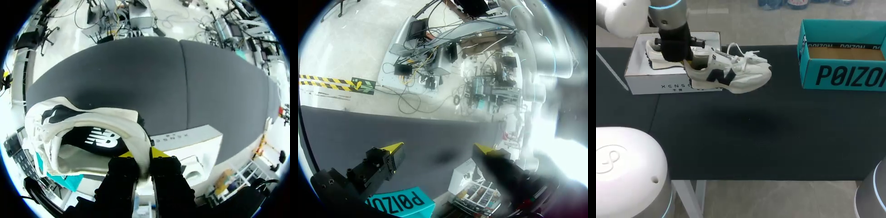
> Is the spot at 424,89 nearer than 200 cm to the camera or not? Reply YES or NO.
YES
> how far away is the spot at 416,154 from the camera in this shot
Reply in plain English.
In this image, the depth of the spot at 416,154 is roughly 40.1 cm.
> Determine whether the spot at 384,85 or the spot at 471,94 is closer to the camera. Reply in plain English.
The nearer to the camera, of the spot at 384,85 and the spot at 471,94, is the spot at 384,85.
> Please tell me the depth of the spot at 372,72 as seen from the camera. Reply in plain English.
The distance between the lens and the spot at 372,72 is 77.6 cm.
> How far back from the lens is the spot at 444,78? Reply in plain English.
The z-distance from the camera to the spot at 444,78 is 152.2 cm.
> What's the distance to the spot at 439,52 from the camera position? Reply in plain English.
The z-distance from the camera to the spot at 439,52 is 100.1 cm.
